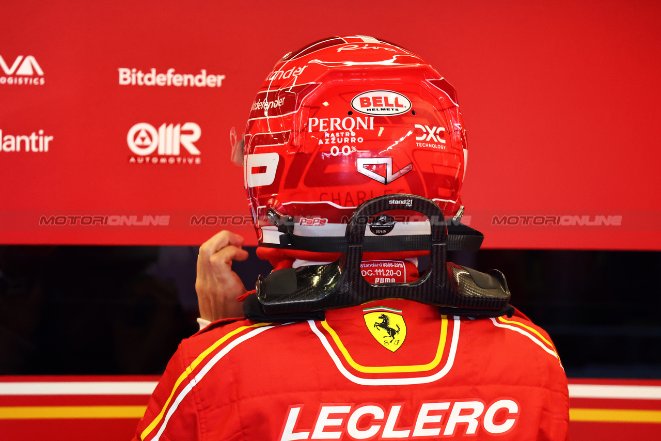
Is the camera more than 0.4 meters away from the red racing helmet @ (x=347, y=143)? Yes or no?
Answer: yes
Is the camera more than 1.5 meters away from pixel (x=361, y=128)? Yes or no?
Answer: no
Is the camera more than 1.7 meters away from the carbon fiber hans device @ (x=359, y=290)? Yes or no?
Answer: no
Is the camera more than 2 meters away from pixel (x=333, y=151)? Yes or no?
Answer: no
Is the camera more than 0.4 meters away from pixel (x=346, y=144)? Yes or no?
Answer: yes
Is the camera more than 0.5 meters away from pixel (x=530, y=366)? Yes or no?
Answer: yes
